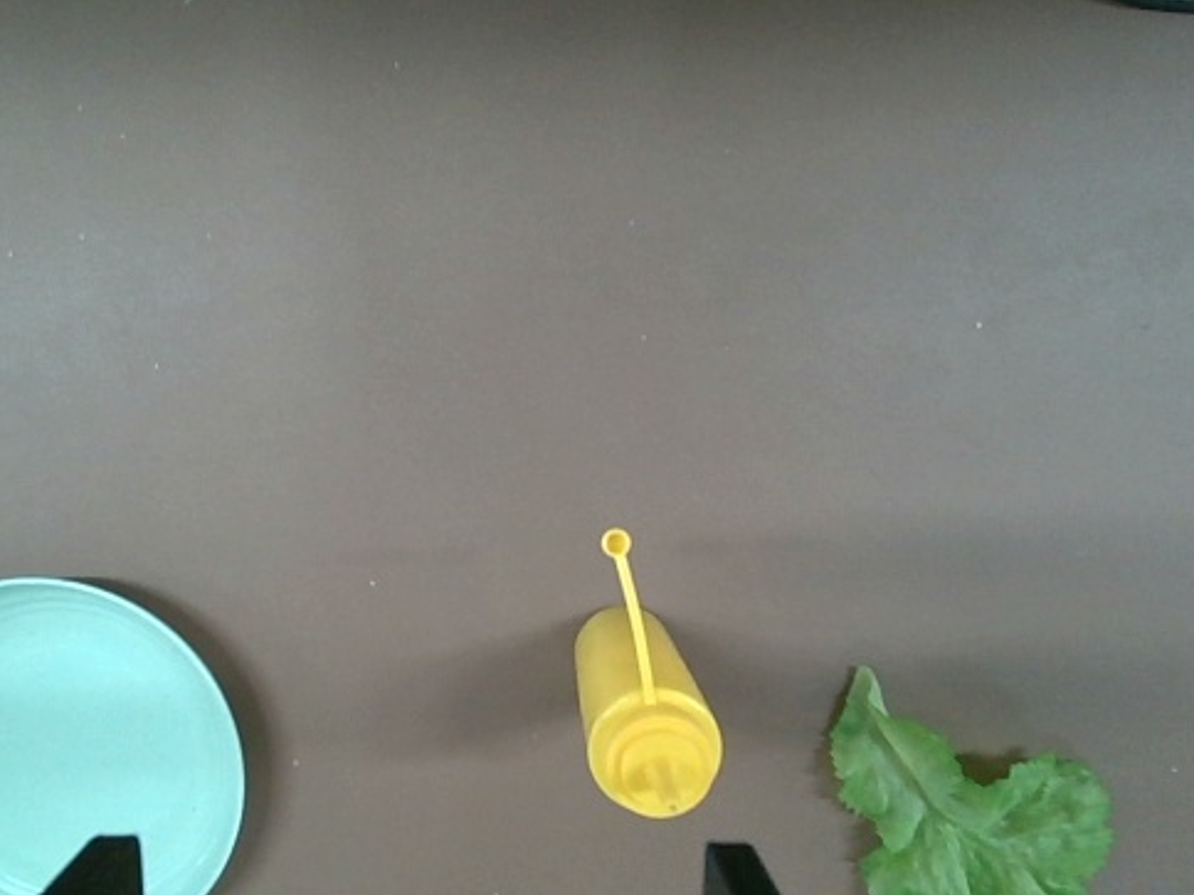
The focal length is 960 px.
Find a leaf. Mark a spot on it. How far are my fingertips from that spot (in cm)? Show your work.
Where the fingertips would meet: pixel (431, 864), depth ≈ 16.4 cm
Leaf: pixel (985, 869), depth ≈ 47.2 cm
Ahead = object depth - fingertip depth = 47.2 - 16.4 = 30.8 cm
Right of the fingertips ≈ 25.6 cm
Down from the fingertips ≈ 11.6 cm
Straight-line distance = sqrt(ahead^2 + right^2 + down^2) = sqrt(30.8^2 + 25.6^2 + 11.6^2) = 41.7 cm
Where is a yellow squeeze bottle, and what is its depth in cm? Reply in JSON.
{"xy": [654, 745], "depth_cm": 32.7}
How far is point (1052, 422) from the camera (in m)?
0.45
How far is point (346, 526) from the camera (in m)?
0.47
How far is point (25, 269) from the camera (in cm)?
46.6
